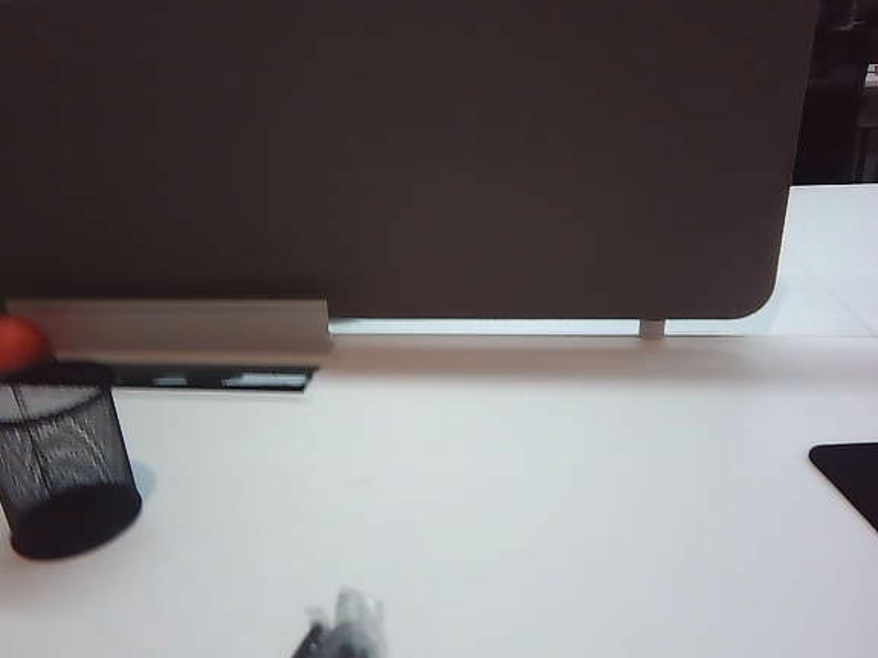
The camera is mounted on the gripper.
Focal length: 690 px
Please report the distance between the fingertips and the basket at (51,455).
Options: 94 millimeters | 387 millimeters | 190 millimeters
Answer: 387 millimeters
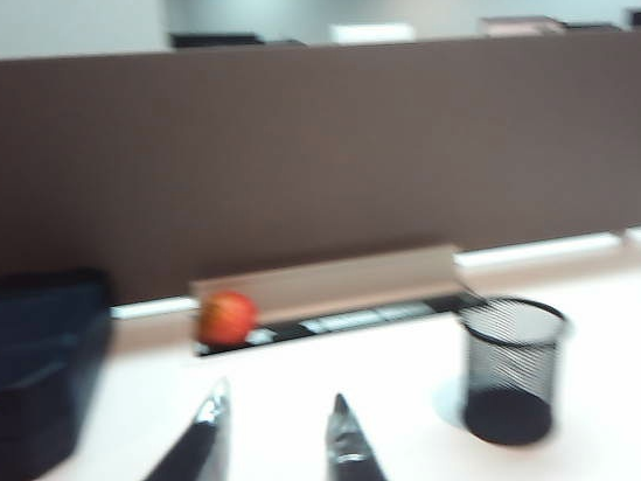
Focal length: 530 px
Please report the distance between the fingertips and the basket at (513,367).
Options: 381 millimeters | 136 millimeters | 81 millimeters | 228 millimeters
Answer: 381 millimeters
